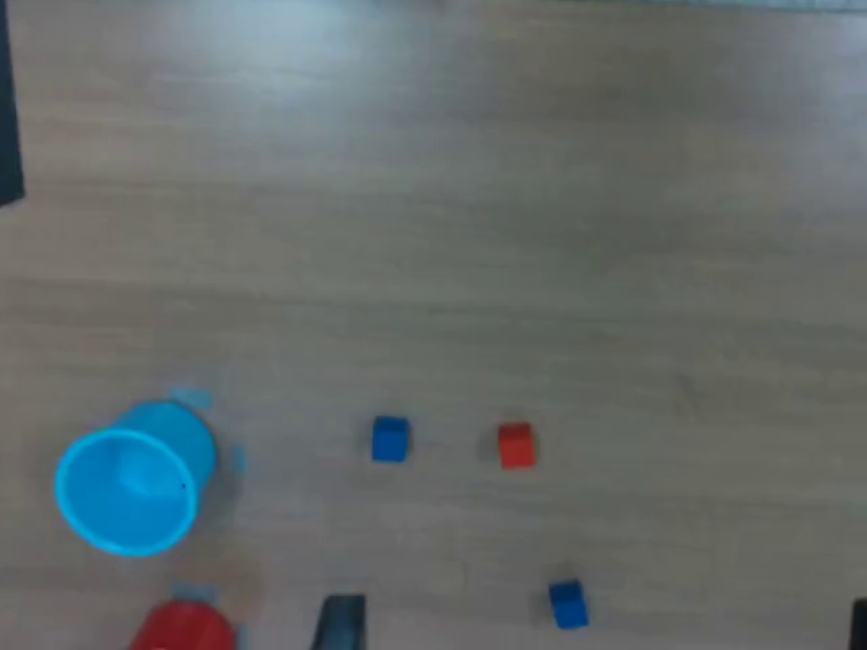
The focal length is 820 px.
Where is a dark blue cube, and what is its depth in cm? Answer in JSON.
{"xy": [389, 447], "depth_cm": 61.3}
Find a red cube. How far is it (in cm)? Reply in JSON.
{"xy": [516, 434], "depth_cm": 61.9}
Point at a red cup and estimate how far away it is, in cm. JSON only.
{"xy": [179, 623], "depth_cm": 65.8}
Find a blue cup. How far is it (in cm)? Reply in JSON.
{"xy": [130, 480], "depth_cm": 65.3}
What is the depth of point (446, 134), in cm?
56.9
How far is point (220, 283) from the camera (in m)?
0.609
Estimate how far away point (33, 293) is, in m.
0.616
